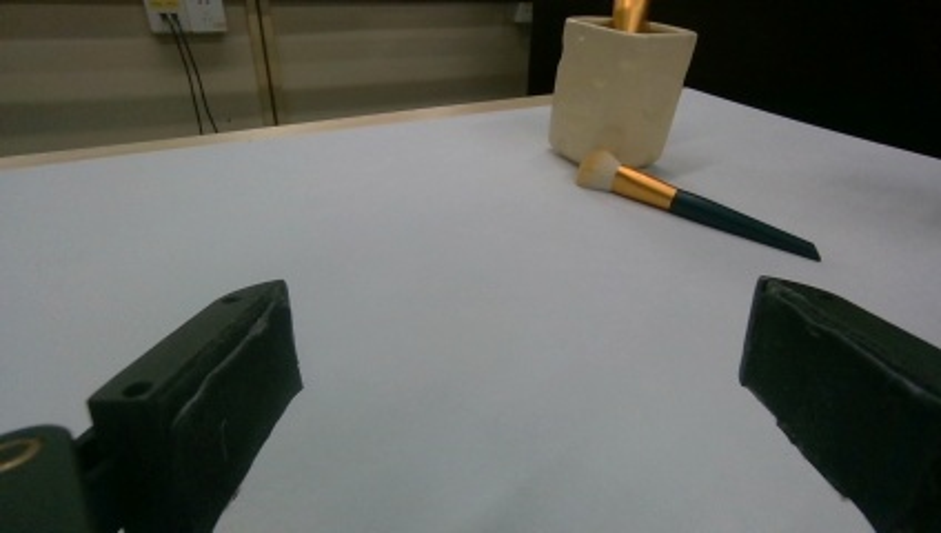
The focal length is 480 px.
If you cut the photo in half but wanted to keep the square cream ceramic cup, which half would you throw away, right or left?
Left

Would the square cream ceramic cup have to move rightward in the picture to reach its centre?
No

